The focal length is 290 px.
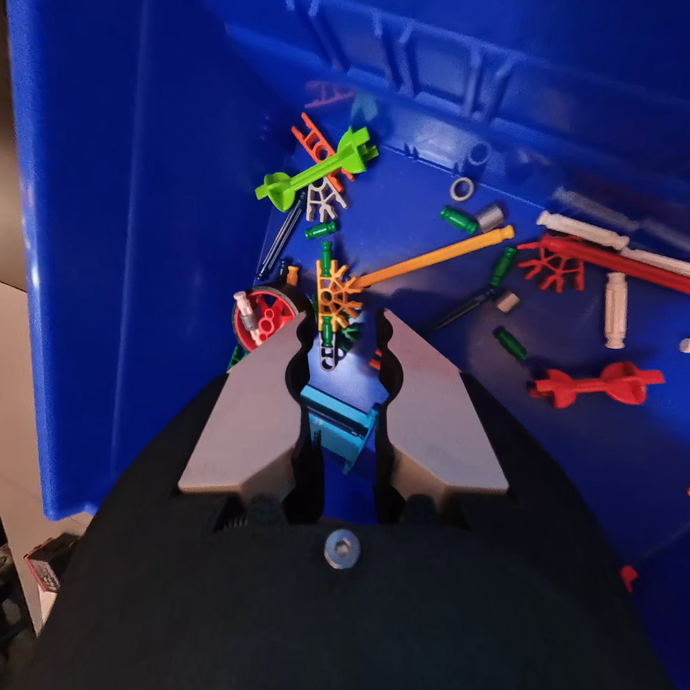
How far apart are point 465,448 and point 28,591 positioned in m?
0.768

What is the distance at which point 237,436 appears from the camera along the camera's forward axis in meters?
0.073

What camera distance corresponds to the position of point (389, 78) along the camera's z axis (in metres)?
0.085

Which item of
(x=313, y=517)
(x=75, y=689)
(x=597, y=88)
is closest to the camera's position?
(x=75, y=689)

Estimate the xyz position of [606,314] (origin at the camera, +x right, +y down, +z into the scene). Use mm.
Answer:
(113, -13, 128)

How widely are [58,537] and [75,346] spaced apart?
16.89 inches

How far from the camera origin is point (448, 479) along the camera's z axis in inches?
2.49

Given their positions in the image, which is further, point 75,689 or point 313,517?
point 313,517

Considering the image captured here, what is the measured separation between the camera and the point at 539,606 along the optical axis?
4.3cm

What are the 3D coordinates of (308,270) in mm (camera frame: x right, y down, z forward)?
(-21, -42, 167)

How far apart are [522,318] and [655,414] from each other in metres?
0.073

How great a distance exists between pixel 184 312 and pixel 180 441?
0.290ft

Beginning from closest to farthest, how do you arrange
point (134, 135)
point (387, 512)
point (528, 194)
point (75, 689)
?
point (75, 689), point (134, 135), point (528, 194), point (387, 512)

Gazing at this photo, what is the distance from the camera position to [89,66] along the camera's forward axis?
0.242 ft

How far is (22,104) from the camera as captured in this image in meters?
0.070

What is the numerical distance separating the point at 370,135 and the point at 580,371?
146 millimetres

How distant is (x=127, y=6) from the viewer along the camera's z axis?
0.243 ft

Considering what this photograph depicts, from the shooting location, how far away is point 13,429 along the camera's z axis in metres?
0.325

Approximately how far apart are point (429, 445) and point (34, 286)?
0.122m

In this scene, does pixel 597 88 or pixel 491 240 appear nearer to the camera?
pixel 597 88

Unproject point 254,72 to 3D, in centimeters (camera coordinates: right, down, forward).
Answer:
(-3.5, -10.3, 11.2)

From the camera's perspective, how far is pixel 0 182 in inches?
8.63

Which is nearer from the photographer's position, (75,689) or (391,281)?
(75,689)
